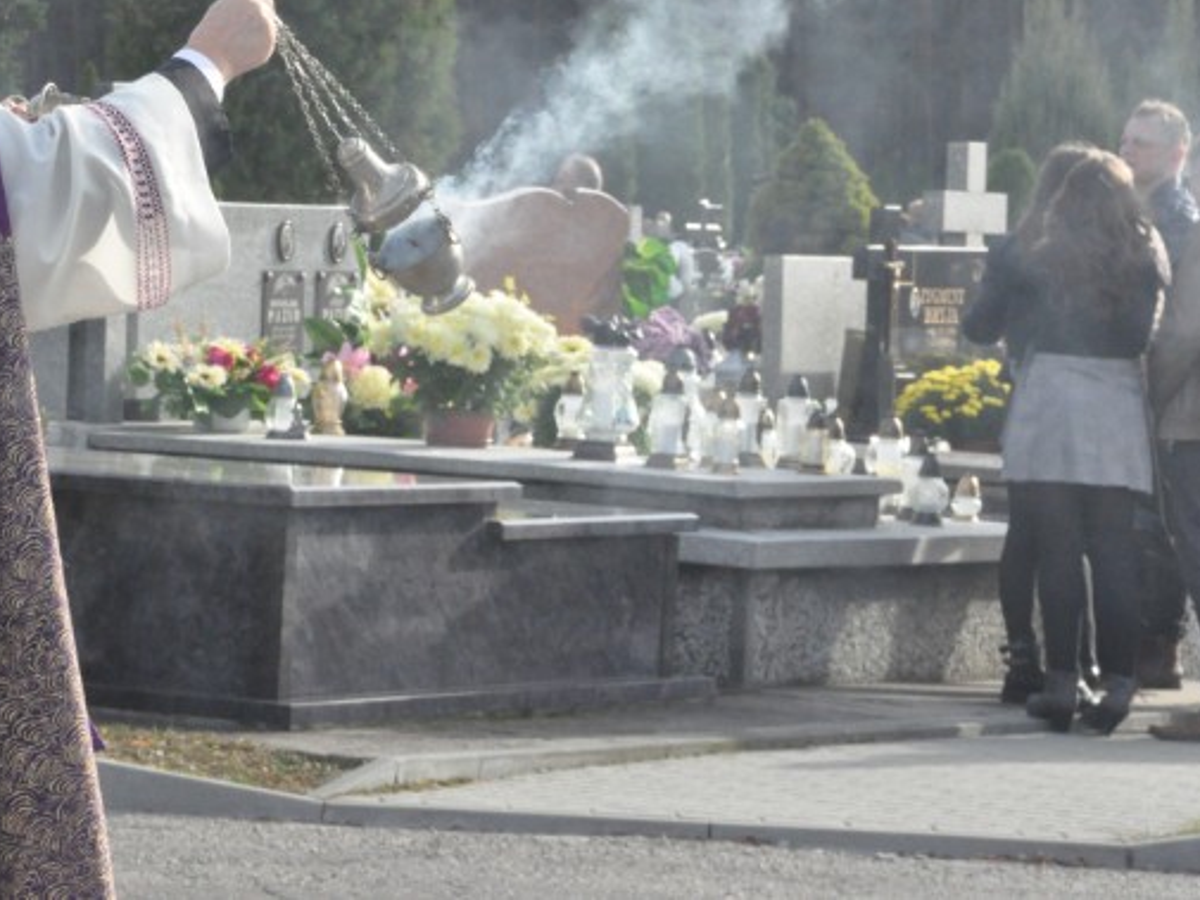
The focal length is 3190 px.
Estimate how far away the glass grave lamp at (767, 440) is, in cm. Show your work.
Endpoints: (766, 406), (769, 468)
True size ≈ 23.6 cm
Size in pixels = sqrt((769 - 766)^2 + (468 - 406)^2) = 62 px
Distance from the camera = focal length * true size / size in pixels = 3190 * 23.6 / 62 = 1214.3 cm
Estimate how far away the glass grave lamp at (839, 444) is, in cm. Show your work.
Endpoints: (835, 412), (831, 475)
True size ≈ 23.5 cm
Size in pixels = sqrt((835 - 831)^2 + (475 - 412)^2) = 63 px
Distance from the camera = focal length * true size / size in pixels = 3190 * 23.5 / 63 = 1189.9 cm
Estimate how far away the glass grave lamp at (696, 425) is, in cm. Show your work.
Endpoints: (697, 377), (698, 464)
True size ≈ 32.8 cm
Size in pixels = sqrt((698 - 697)^2 + (464 - 377)^2) = 87 px
Distance from the camera = focal length * true size / size in pixels = 3190 * 32.8 / 87 = 1202.7 cm
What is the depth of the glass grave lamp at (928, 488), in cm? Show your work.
Endpoints: (933, 452), (924, 525)
True size ≈ 27.3 cm
Size in pixels = sqrt((933 - 924)^2 + (525 - 452)^2) = 74 px
Distance from the camera = focal length * true size / size in pixels = 3190 * 27.3 / 74 = 1176.9 cm
